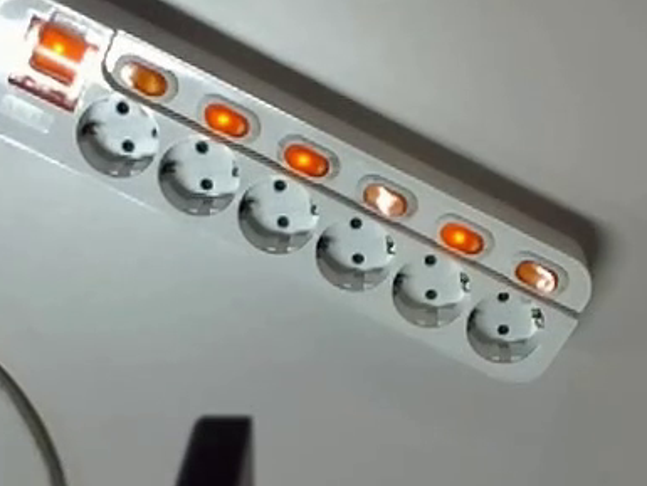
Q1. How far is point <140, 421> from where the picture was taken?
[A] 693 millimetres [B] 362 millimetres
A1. A

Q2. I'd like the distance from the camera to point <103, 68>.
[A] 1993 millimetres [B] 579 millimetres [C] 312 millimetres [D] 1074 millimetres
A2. B

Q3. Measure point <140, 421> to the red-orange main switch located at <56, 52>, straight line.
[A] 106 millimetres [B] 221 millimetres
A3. B

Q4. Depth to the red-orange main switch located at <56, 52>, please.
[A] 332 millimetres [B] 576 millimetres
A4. B

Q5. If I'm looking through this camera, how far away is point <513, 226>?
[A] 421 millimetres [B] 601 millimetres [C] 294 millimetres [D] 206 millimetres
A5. B

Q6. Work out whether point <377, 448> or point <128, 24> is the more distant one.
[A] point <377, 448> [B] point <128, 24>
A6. A

